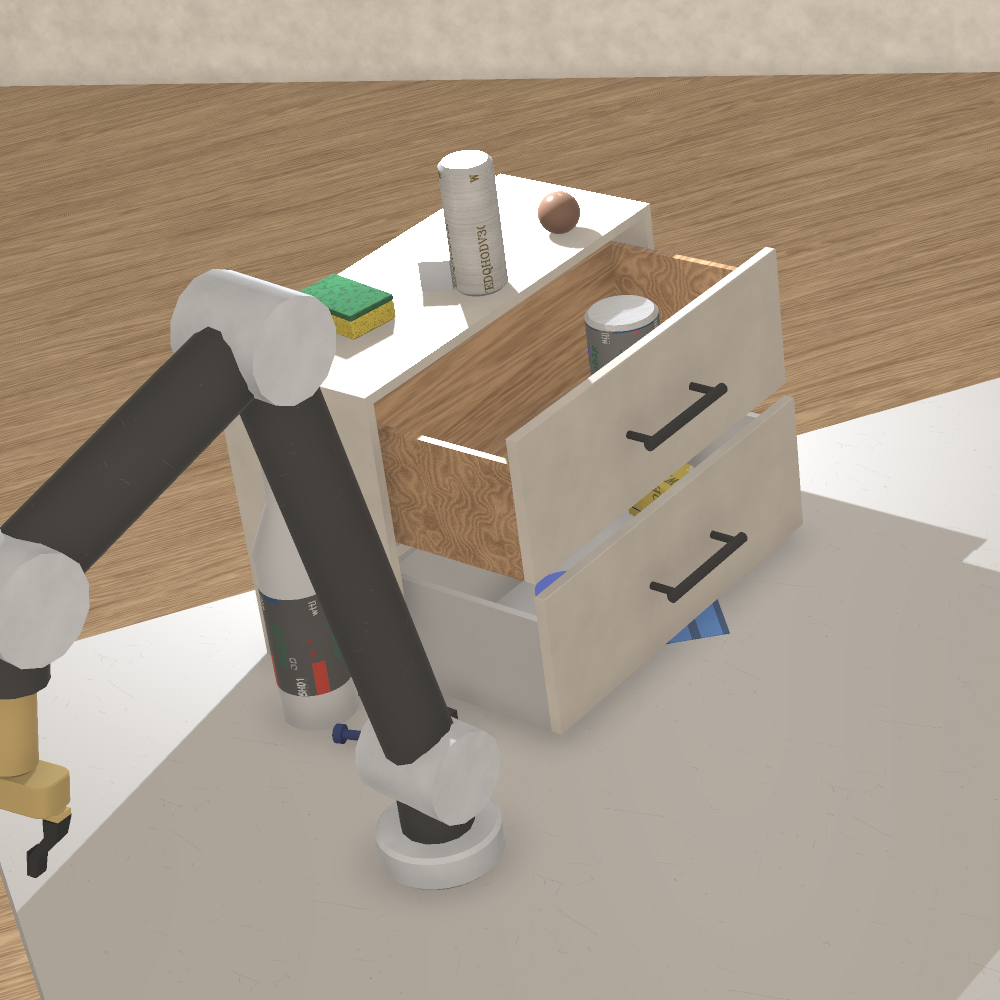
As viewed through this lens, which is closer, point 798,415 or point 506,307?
point 506,307

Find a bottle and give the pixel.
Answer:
(298, 630)

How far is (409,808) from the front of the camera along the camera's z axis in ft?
7.757

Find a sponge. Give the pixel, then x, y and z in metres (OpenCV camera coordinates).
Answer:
[353, 304], at (-0.140, -0.186, 2.571)

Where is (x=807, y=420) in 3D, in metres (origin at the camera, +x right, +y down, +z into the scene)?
(0.514, -0.133, 4.514)

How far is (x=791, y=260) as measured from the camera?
5.047m

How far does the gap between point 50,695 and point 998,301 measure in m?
2.537

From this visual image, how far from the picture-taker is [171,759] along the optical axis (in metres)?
2.599

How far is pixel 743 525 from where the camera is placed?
8.901ft

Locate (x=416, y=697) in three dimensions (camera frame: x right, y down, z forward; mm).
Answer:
(-71, 167, 2286)

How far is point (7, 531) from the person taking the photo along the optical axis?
1945 mm

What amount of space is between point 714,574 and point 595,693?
207 mm

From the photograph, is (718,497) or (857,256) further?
(857,256)

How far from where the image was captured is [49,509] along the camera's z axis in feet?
6.399

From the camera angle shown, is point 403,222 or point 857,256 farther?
point 403,222

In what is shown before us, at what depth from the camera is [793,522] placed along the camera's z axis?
109.95 inches

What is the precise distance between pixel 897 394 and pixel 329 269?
1.253 metres

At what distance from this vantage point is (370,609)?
87.22 inches

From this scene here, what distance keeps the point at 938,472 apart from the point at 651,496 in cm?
32.2
